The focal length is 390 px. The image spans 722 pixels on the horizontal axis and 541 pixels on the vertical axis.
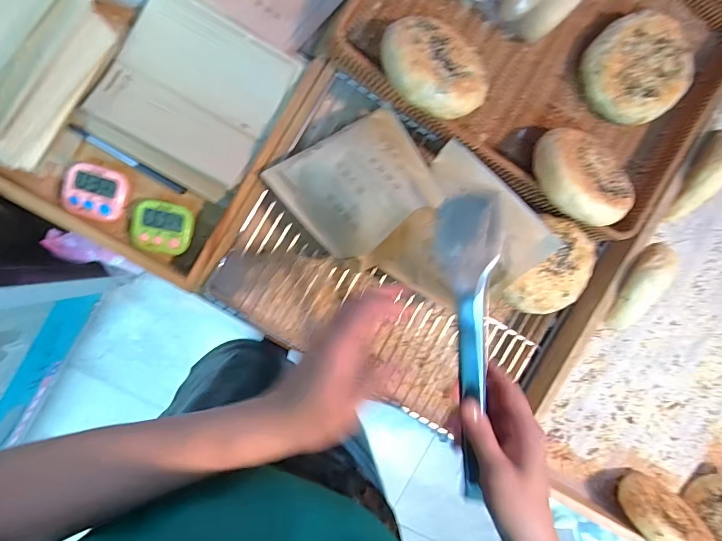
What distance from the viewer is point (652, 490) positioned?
52.0cm

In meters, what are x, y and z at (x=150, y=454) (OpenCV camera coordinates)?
(-0.145, 0.127, 0.256)

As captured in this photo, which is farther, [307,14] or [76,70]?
[307,14]

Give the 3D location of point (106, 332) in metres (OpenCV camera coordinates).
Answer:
(-0.833, 0.203, 1.221)

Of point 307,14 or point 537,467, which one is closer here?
point 537,467

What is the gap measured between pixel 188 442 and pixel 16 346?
790mm

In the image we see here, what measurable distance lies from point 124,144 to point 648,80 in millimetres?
607

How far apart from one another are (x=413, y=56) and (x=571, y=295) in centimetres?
31.6

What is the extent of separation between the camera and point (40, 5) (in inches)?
14.07

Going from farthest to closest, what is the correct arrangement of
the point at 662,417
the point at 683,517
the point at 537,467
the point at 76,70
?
the point at 662,417, the point at 683,517, the point at 76,70, the point at 537,467

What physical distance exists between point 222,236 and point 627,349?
0.577 meters

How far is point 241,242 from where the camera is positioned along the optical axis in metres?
0.446

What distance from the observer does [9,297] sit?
0.617 metres

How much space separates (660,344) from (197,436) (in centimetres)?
63.6

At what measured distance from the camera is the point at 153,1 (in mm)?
438

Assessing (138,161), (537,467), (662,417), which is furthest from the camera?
(662,417)

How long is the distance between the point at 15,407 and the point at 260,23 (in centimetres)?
106.3

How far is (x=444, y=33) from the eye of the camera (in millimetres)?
429

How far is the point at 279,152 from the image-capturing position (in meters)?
0.450

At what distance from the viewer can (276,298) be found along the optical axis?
49.2 centimetres

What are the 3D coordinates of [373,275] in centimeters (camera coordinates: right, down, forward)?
(1.3, 0.7, 46.9)

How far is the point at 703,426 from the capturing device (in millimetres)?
596

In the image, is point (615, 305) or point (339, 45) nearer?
point (339, 45)
